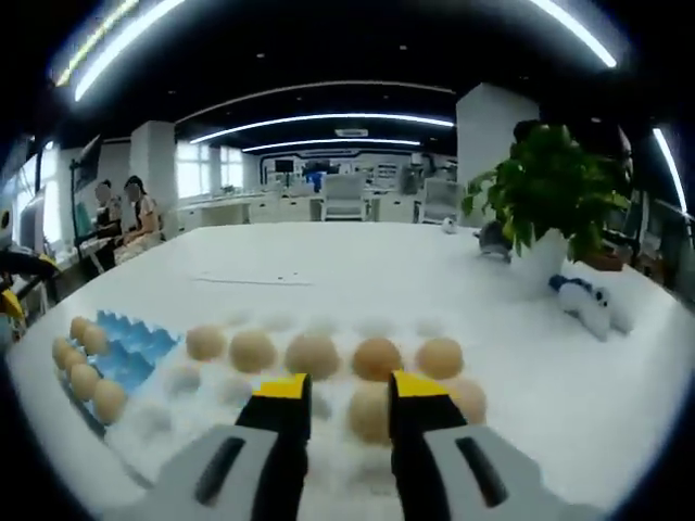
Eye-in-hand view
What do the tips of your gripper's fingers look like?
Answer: They are black with bright yellow ends.
Along the viewing direction, how far away is the white tray located at column 217, row 407?
Answer: roughly 12.0 centimetres
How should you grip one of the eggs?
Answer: Close your fingers gently around it, using only light force so the shell doesn't crack.
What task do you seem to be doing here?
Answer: Moving eggs between trays
